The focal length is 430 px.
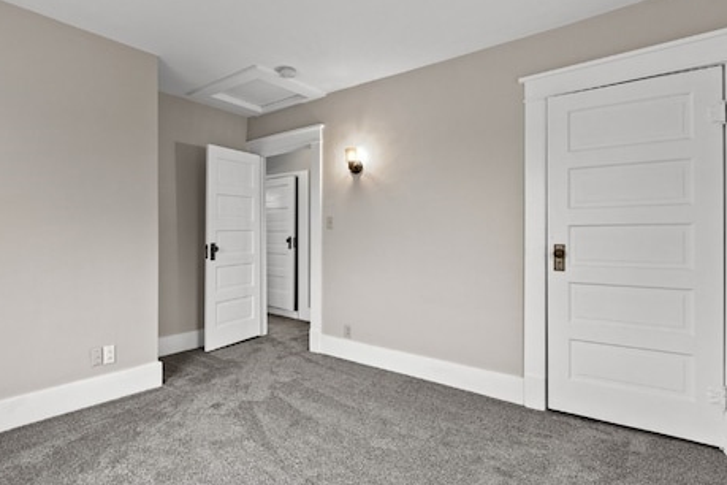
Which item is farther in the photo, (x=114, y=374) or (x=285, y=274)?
(x=285, y=274)

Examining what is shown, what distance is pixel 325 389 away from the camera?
3.22 meters

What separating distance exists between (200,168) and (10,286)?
87.3 inches

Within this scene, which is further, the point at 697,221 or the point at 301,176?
the point at 301,176

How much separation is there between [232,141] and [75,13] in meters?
2.19

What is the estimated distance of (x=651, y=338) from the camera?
275 cm

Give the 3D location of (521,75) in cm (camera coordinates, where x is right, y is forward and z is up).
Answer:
(108, 317, 117)

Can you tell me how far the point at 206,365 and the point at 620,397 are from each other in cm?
302

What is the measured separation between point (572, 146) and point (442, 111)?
0.99 m

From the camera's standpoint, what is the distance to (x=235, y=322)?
436 cm

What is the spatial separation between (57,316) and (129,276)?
54cm

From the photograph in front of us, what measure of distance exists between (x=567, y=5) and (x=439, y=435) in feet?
8.77

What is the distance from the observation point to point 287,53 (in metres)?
3.22

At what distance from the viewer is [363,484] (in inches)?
79.6

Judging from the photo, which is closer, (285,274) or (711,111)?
(711,111)

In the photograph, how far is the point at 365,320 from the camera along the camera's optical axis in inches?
156

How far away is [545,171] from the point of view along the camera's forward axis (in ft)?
10.0

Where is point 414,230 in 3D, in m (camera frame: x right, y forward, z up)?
(0.40, 3.68, 0.10)

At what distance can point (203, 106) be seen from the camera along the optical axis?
430cm

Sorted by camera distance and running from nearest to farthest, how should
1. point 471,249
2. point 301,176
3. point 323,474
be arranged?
point 323,474 < point 471,249 < point 301,176

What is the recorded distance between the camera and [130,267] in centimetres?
299

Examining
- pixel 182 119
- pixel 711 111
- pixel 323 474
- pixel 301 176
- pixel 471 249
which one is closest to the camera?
pixel 323 474

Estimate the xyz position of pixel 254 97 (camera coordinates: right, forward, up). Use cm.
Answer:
(-111, 419, 145)
